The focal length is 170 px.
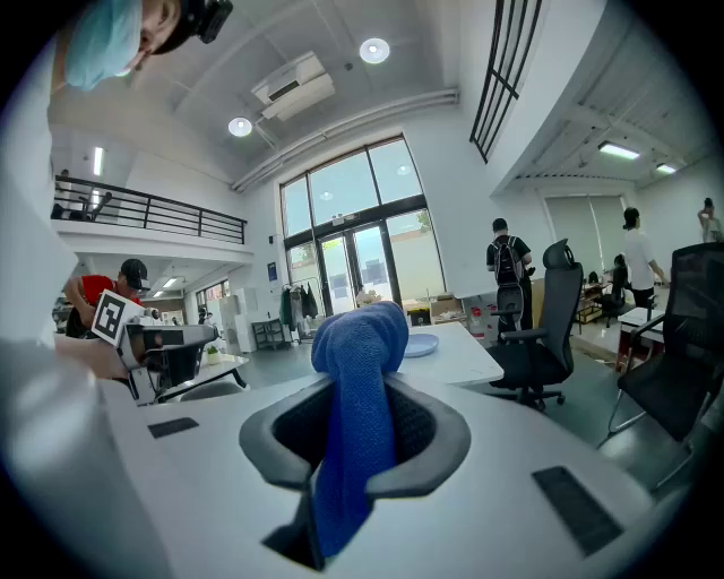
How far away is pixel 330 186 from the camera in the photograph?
384.8 cm

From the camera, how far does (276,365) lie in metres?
2.767

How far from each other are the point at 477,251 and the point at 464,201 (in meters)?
0.955

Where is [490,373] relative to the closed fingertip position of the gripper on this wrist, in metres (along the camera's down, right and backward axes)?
(0.216, 0.412, -0.312)

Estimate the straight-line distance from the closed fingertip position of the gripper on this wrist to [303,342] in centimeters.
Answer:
440.3

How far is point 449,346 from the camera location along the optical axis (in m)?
0.708

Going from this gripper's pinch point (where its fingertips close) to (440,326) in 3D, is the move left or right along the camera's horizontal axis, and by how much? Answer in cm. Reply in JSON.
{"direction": "right", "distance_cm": 53.8}

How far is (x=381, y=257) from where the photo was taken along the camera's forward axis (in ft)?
11.450

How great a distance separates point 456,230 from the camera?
2.734m

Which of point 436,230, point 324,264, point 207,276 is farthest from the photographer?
point 207,276

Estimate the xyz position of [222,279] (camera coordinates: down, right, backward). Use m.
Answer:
(-0.234, -4.669, -4.920)

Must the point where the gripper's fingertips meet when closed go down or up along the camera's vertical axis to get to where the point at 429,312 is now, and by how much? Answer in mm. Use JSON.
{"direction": "down", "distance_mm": 399}

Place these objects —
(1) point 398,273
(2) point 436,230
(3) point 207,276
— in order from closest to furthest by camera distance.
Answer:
1. (2) point 436,230
2. (1) point 398,273
3. (3) point 207,276

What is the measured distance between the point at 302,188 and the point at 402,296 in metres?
3.798

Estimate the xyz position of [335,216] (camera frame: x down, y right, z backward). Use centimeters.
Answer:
(-162.5, -55.1, -376.7)

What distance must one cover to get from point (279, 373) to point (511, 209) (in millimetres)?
4924

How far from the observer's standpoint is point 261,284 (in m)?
4.152

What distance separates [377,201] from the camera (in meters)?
3.481

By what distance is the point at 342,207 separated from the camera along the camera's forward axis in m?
3.751

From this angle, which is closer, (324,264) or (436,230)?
(436,230)

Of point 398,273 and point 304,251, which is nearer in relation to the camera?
point 398,273

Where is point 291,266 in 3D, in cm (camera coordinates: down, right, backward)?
(-52.7, -175.0, -421.6)

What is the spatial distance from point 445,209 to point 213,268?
681.9cm

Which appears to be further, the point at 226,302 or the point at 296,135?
the point at 226,302

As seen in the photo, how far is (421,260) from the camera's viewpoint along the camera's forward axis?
324.2cm

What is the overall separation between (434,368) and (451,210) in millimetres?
3105

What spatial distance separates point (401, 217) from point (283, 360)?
3739mm
